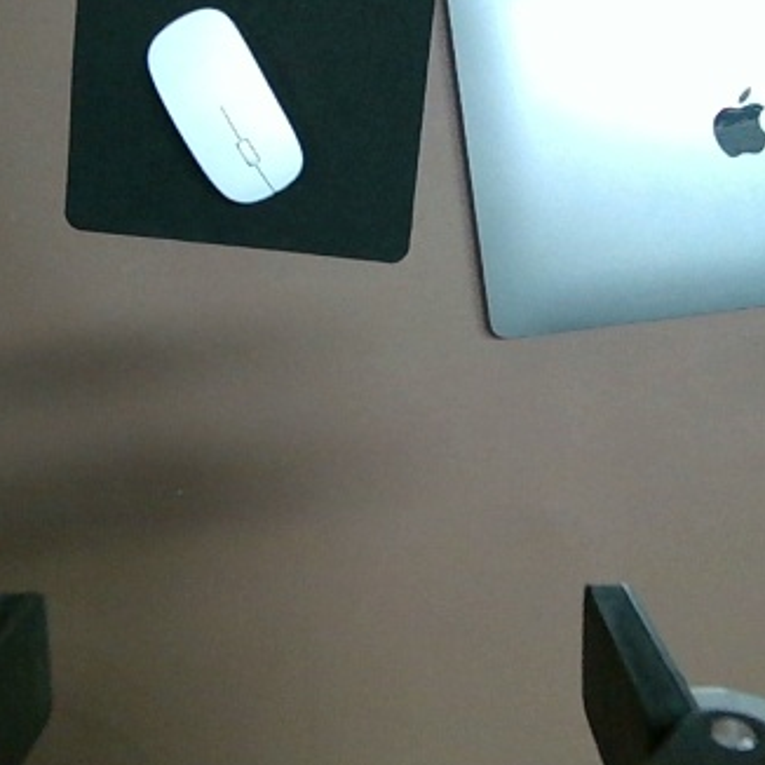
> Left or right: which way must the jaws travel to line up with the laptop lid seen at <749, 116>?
right
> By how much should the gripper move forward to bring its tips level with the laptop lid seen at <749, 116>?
355 mm
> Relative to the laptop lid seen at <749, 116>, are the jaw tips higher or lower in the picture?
lower
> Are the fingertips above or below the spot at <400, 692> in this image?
above
